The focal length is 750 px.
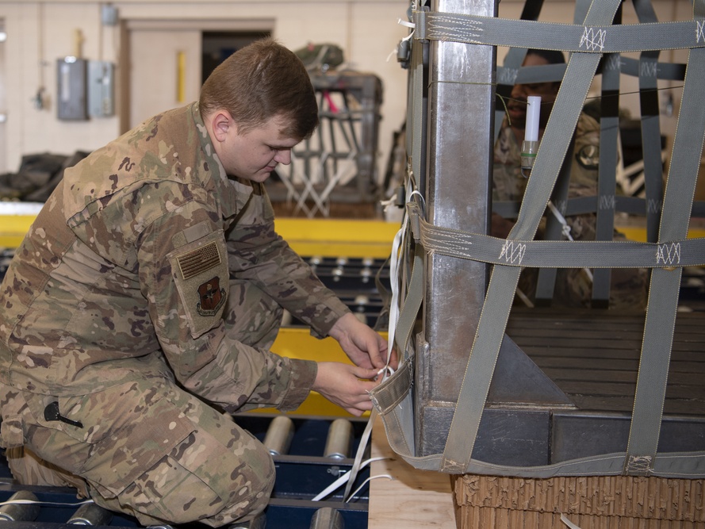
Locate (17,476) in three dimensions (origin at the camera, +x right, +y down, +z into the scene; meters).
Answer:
(-0.94, 0.59, 2.08)

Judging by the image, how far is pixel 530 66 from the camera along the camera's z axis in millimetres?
2846

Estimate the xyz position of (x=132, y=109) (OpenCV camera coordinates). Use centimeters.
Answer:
(-305, -215, 1028)

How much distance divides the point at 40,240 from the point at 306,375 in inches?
29.6

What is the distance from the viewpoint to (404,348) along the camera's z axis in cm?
174

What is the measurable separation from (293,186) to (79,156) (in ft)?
6.86

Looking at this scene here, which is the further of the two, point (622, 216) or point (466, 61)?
point (622, 216)

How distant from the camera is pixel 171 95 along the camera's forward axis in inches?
400

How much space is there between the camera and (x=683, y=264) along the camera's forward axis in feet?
4.98

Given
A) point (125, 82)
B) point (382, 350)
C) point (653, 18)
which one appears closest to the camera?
point (382, 350)

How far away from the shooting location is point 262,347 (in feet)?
8.05

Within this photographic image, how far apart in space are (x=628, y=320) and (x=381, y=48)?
307 inches

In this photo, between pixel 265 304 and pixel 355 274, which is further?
pixel 355 274

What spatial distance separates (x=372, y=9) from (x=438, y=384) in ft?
28.2

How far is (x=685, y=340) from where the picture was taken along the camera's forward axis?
7.09 ft

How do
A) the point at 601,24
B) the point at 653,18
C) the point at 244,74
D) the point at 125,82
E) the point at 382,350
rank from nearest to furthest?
the point at 601,24 → the point at 244,74 → the point at 382,350 → the point at 653,18 → the point at 125,82

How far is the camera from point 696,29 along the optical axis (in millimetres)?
1449

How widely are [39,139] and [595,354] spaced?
9.54 meters

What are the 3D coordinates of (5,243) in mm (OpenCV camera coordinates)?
(-2449, -151, 5235)

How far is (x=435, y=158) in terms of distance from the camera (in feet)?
5.02

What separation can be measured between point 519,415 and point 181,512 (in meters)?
0.82

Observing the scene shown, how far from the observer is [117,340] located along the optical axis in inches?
76.1

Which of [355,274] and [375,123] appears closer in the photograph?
[355,274]
